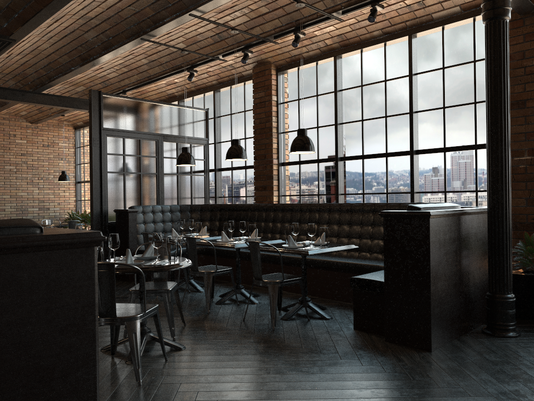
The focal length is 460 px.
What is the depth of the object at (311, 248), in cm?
476.6
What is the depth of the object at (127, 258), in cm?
378.2
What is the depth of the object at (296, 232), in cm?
523.1
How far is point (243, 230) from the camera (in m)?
5.764
